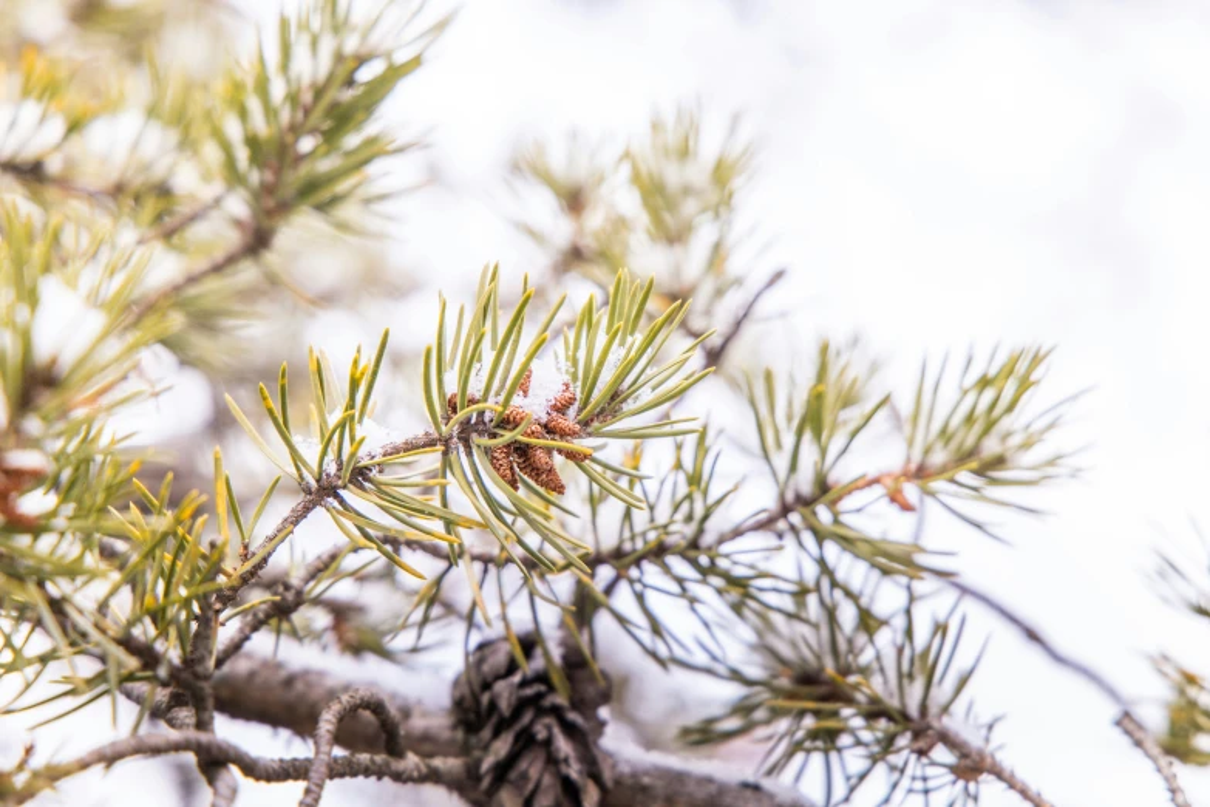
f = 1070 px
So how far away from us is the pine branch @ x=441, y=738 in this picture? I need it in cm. 30.8 cm.
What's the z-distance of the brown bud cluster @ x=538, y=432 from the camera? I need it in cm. 21.2 cm.
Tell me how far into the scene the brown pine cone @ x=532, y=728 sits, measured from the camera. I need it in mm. 290 mm.
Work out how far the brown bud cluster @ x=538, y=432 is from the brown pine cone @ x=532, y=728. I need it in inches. 4.5 in.
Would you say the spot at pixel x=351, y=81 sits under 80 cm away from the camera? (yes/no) Yes.
